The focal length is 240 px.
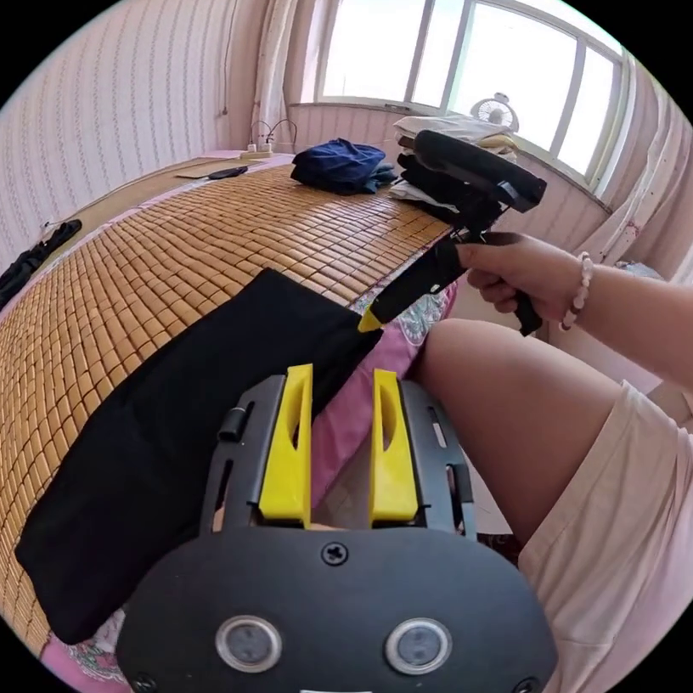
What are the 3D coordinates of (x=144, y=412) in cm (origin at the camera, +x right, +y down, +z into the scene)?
(-22.8, 6.9, 20.5)

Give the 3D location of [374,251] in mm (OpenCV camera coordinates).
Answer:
(60, -202, 488)

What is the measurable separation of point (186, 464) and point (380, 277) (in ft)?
1.328

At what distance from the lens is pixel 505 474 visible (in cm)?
22.6

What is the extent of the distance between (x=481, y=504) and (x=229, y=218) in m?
1.227

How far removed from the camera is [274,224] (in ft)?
1.739

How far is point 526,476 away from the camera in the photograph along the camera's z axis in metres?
0.199

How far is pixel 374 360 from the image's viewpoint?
1.036 feet

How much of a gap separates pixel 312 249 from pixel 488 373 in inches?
15.38

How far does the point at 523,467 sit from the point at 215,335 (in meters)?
0.410

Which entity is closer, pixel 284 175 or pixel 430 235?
pixel 430 235

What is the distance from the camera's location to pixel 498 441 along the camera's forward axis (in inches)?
9.68

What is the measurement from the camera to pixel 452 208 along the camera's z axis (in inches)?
25.95

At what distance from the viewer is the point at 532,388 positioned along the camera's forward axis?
228 mm

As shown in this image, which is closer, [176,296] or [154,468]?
[154,468]

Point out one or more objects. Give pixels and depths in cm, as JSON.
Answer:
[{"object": "woven bamboo mat", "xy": [188, 248], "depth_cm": 44.5}, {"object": "black long pants", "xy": [180, 425], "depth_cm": 20.7}]

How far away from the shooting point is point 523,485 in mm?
199

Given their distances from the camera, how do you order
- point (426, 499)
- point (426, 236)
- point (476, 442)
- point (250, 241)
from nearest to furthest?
point (426, 499), point (476, 442), point (250, 241), point (426, 236)
